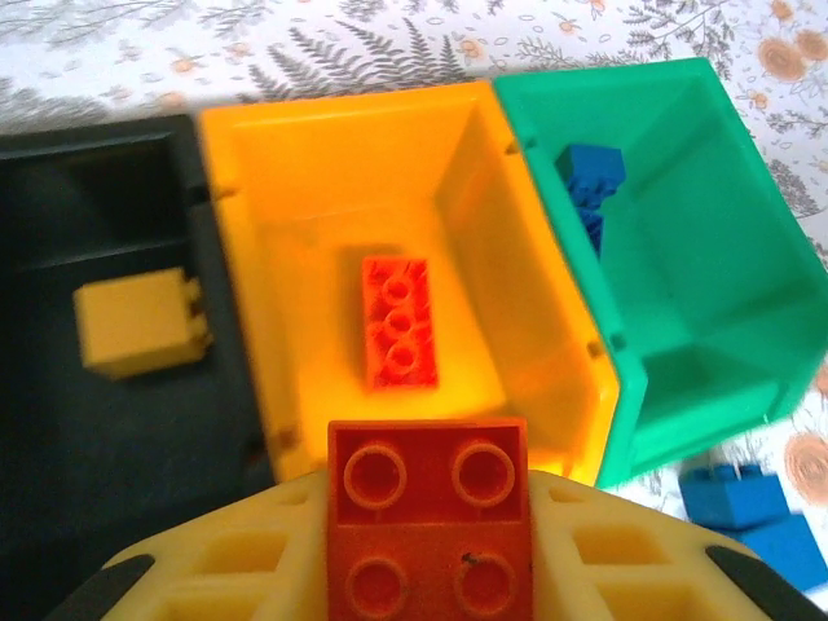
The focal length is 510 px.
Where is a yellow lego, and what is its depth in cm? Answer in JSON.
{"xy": [133, 324], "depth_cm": 19.8}
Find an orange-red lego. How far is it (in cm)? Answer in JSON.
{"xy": [428, 505], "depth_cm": 7.7}
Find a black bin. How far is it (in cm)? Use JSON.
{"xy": [104, 453], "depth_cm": 20.9}
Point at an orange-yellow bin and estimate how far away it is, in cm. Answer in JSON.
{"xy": [324, 168], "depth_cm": 22.3}
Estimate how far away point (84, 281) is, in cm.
22.9
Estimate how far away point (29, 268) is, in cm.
22.5
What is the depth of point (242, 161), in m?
0.19
